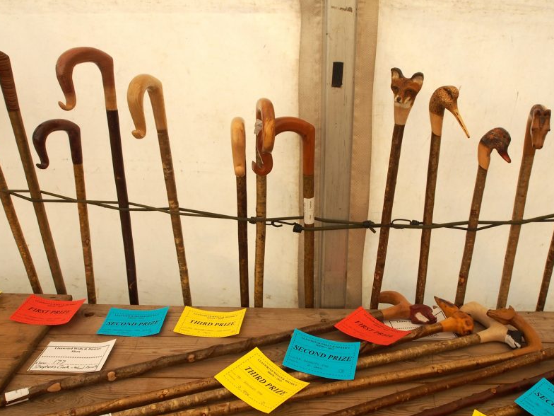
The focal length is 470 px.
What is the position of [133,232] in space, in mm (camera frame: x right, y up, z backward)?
(-609, -105, -2050)

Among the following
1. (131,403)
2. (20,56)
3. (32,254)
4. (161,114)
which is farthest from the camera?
(32,254)

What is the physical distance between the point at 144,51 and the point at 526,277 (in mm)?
1796

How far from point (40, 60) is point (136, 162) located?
486 millimetres

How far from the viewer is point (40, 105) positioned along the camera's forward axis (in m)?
1.86

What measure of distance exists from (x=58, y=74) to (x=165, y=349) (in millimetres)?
846

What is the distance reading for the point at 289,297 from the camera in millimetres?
2065

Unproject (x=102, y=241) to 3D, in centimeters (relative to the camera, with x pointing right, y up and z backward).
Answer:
(-75, -15, -208)

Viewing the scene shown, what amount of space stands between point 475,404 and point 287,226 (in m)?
0.98

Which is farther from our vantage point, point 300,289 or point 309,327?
point 300,289

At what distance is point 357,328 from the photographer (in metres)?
1.46

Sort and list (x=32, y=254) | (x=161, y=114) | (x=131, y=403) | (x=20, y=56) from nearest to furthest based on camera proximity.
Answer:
(x=131, y=403) → (x=161, y=114) → (x=20, y=56) → (x=32, y=254)

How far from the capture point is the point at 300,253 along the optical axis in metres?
1.93

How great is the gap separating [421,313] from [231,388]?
666 millimetres

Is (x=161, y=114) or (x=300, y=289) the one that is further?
(x=300, y=289)

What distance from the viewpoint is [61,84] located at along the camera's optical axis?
1.34m

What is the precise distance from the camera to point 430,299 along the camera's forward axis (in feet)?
6.88

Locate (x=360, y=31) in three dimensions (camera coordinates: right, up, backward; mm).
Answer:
(277, 581, -1557)

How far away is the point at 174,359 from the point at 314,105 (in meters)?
0.95

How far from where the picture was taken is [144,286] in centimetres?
218

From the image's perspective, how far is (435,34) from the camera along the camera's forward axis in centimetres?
160

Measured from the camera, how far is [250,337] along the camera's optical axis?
1.47m

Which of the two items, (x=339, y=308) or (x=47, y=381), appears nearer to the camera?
(x=47, y=381)
